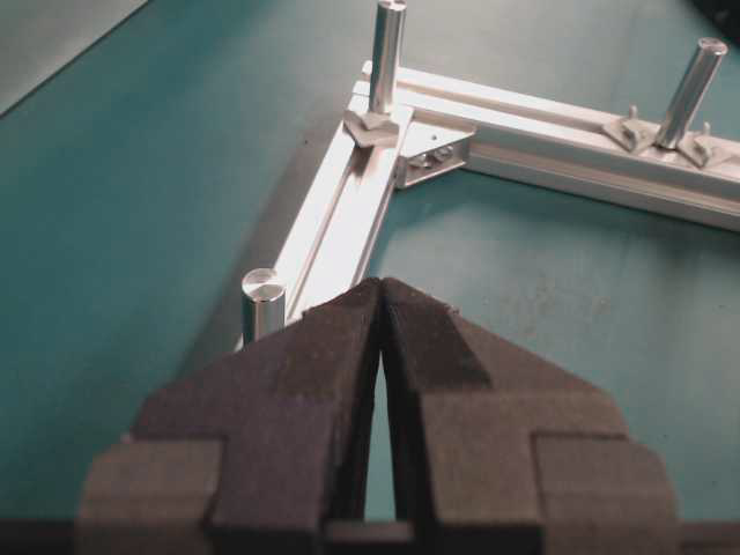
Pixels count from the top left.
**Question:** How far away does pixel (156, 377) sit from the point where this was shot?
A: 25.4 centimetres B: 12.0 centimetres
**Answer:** B: 12.0 centimetres

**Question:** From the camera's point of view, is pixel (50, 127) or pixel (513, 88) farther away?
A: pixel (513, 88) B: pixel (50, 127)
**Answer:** A: pixel (513, 88)

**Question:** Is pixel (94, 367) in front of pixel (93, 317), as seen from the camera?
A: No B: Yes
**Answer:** B: Yes

